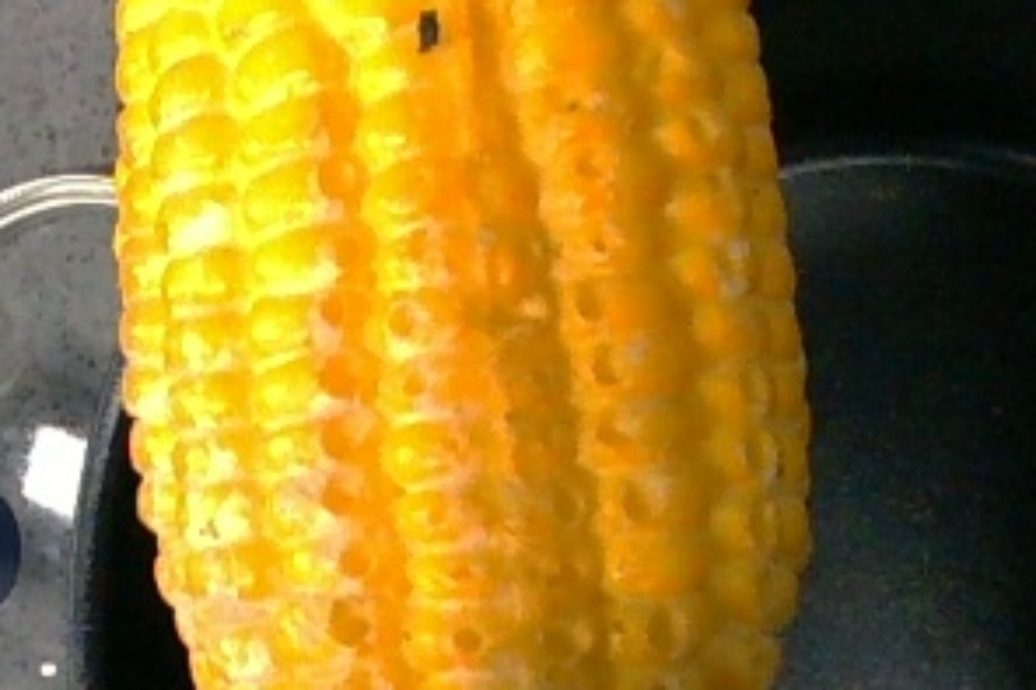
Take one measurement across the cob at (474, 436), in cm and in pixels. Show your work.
Physical size ≈ 4.4 cm
Opposite edges: (132, 440), (808, 433)
Size in the image = √((808 - 132)² + (440 - 433)²) = 676 px
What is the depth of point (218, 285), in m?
0.086
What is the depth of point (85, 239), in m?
0.325
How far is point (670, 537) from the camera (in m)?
0.081
